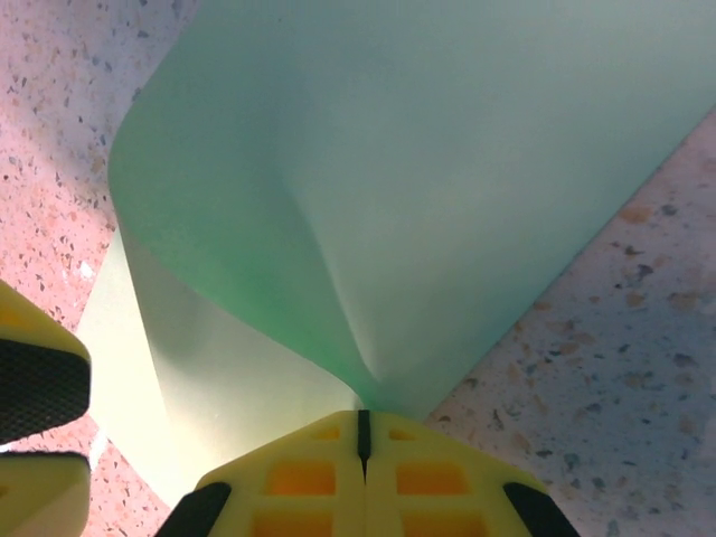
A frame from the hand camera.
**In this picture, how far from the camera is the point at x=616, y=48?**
I'd estimate 7.0 cm.

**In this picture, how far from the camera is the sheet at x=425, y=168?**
I'd estimate 8.5 cm.

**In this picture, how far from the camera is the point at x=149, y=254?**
I'd estimate 12.0 cm.

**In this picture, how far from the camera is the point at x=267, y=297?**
I'd estimate 10.7 cm.

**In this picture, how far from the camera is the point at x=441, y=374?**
I'd estimate 9.2 cm.

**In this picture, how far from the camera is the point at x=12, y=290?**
I'd estimate 7.7 cm.

